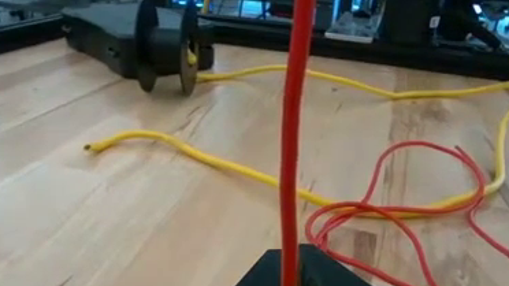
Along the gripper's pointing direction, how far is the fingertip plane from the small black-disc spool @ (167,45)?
About 24.1 cm, forward only.
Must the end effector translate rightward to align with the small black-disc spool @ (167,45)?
no
